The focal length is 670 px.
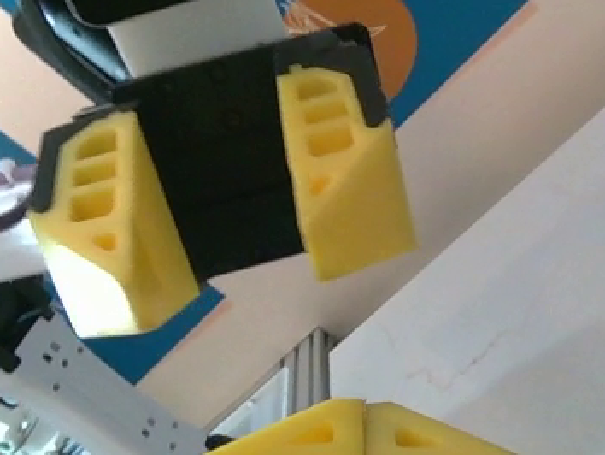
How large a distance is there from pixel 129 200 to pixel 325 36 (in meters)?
0.076

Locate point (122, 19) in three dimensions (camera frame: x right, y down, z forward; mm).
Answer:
(-51, -59, 191)

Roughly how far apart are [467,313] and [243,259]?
0.505 meters

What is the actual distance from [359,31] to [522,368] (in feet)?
1.429

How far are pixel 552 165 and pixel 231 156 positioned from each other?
0.596m

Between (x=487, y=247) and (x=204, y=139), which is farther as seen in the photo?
(x=487, y=247)

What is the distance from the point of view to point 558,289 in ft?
1.943

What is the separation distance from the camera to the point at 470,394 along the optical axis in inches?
23.64

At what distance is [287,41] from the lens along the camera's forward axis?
0.194 m

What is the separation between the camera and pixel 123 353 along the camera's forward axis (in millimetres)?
961

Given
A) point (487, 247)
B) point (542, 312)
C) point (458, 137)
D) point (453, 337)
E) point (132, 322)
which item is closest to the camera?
point (132, 322)

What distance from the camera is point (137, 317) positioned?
0.144 metres

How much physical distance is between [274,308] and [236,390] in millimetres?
152

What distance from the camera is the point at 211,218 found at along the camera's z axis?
21.6 cm

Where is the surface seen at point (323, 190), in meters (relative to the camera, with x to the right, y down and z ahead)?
(0.005, -0.008, 0.144)

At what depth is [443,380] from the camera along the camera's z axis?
2.117 ft

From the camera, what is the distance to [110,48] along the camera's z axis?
0.263m

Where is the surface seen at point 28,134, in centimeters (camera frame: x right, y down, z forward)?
(-32.3, -11.1, 81.8)

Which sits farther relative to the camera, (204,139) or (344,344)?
(344,344)

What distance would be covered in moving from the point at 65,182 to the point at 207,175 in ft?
0.179

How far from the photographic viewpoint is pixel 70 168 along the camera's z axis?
0.557 ft

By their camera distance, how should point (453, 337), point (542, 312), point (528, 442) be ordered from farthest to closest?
point (453, 337) > point (542, 312) > point (528, 442)

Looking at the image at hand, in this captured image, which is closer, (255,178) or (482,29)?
(255,178)
